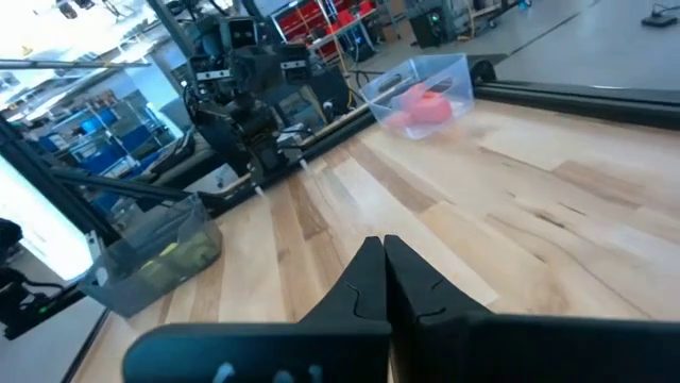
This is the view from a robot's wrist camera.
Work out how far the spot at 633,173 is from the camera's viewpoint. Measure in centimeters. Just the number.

29.2

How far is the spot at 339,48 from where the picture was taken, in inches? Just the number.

185.3

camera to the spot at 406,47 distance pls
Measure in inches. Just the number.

202.1

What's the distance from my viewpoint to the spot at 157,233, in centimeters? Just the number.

66.9

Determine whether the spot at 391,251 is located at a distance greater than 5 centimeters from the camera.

yep

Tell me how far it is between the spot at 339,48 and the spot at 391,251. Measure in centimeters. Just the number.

503.4

